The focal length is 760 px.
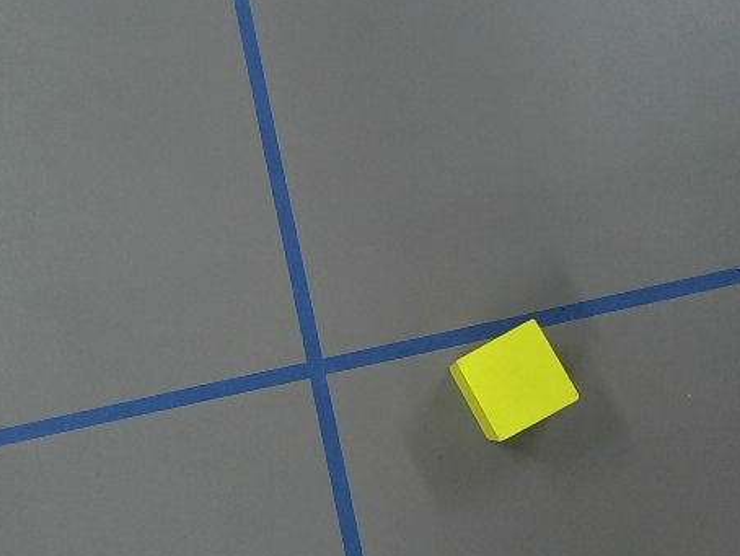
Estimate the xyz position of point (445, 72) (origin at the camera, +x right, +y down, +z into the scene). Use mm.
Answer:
(51, -137, 508)

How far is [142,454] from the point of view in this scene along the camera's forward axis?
0.464 m

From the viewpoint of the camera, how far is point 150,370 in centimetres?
47.3

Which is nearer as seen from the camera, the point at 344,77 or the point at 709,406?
the point at 709,406

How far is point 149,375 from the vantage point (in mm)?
473

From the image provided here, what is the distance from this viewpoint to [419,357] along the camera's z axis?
18.60 inches

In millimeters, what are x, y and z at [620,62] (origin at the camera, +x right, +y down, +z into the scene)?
(166, -143, 507)

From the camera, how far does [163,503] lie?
0.458 m

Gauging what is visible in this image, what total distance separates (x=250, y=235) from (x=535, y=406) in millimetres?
208

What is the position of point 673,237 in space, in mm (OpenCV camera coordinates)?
(192, -26, 484)

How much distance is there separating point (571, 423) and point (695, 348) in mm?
90

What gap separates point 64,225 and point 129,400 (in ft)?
0.405

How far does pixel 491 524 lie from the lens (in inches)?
17.85

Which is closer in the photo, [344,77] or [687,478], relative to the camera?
[687,478]

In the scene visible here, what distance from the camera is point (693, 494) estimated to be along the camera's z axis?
0.455m

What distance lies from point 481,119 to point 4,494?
0.384m

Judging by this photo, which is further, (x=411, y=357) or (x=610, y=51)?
(x=610, y=51)

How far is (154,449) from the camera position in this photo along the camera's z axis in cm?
46.4

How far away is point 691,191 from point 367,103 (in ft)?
0.712

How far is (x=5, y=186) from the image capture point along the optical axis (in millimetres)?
498

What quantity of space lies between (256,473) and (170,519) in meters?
0.059
